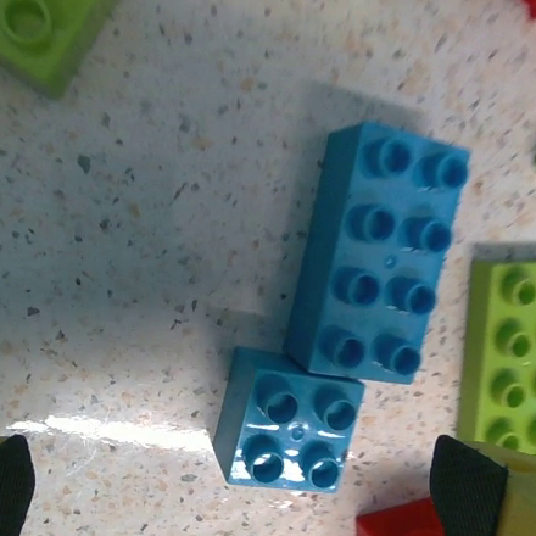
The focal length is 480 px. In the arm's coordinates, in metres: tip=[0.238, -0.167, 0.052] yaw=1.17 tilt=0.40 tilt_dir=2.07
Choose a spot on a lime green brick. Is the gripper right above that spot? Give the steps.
Lime green brick: at (521, 339)
Spot straight below the gripper: (193, 386)
Error right in the image ~ 0.100 m
Error up in the image ~ 0.011 m
Image right, in the arm's axes = (cos(yaw), sin(yaw)) = (cos(1.17), sin(1.17)) = (0.390, 0.921)
Image up, in the arm's axes = (-sin(yaw), cos(yaw)) = (-0.921, 0.390)
Move = error right * image right + error up * image up = 0.100 * (0.390, 0.921) + 0.011 * (-0.921, 0.390) = (0.029, 0.096) m
New position = tip + move = (0.238, -0.167) + (0.029, 0.096) = (0.267, -0.071) m
Distance to move = sqrt(0.029**2 + 0.096**2) = 0.100 m
Lined up (within 0.02 m)? 0.100 >= 0.02, so no
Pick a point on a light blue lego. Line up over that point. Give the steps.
Light blue lego: at (391, 183)
Spot straight below the gripper: (193, 386)
Error right in the image ~ 0.047 m
Error up in the image ~ 0.056 m
Image right, in the arm's axes = (cos(yaw), sin(yaw)) = (cos(1.17), sin(1.17)) = (0.390, 0.921)
Image up, in the arm's axes = (-sin(yaw), cos(yaw)) = (-0.921, 0.390)
Move = error right * image right + error up * image up = 0.047 * (0.390, 0.921) + 0.056 * (-0.921, 0.390) = (-0.033, 0.065) m
New position = tip + move = (0.238, -0.167) + (-0.033, 0.065) = (0.205, -0.102) m
Distance to move = sqrt((-0.033)**2 + 0.065**2) = 0.073 m
Lined up already (within 0.02 m)? 0.073 >= 0.02, so no
